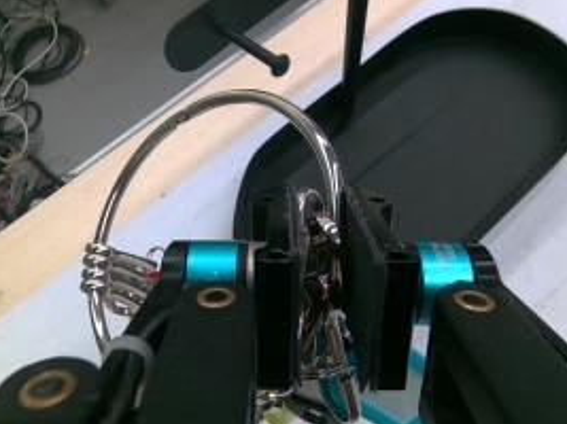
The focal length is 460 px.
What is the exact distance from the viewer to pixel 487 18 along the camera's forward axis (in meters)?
0.38

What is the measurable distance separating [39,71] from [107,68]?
21.3 cm

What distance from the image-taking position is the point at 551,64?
0.37 meters

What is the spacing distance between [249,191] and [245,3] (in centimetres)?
17.1

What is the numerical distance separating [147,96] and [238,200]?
3.376ft

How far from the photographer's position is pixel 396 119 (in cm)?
37.1

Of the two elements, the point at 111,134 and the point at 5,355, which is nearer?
the point at 5,355

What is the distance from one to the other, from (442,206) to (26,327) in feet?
1.05

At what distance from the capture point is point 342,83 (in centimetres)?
34.5

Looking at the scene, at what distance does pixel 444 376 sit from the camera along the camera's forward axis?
70 millimetres

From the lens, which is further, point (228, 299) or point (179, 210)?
point (179, 210)

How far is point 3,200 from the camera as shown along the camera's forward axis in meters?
1.16

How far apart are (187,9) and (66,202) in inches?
44.85

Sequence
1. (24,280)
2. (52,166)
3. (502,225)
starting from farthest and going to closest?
(52,166) > (24,280) > (502,225)

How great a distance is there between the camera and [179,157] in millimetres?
402

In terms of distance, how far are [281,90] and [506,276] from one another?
0.24 m

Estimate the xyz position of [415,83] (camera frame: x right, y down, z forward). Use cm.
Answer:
(10.9, -10.7, 38.2)

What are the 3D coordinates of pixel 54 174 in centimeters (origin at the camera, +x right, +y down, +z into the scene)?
(-59.5, -9.7, 117.9)

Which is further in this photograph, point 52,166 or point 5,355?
point 52,166

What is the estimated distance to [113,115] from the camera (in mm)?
1242

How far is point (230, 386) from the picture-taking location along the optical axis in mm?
54

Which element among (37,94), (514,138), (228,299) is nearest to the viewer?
(228,299)

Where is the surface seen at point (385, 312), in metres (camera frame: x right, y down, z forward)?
(0.018, 0.018, 0.081)
